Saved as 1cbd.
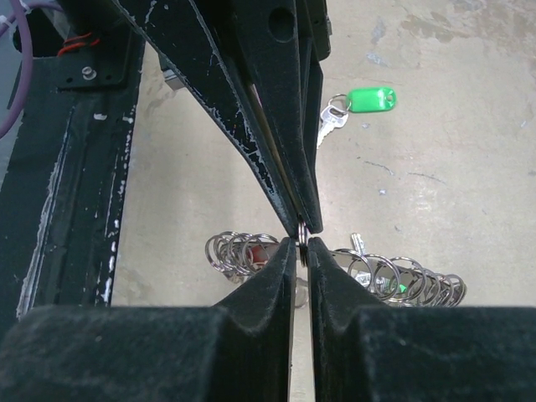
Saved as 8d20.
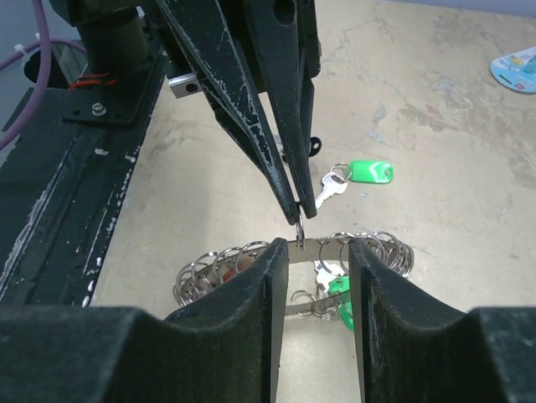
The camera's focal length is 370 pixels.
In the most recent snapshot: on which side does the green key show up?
right

